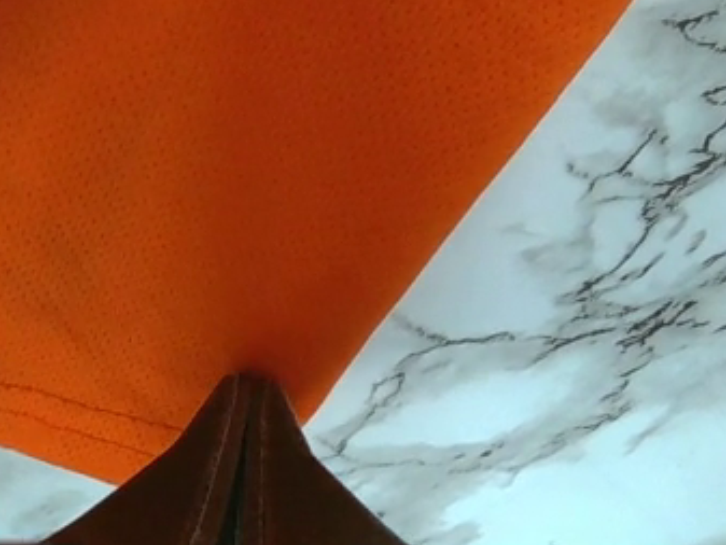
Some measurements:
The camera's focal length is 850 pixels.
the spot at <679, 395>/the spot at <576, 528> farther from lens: the spot at <576, 528>
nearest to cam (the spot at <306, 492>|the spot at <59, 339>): the spot at <306, 492>
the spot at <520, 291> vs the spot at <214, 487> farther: the spot at <520, 291>
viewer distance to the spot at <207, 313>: 13.9 cm
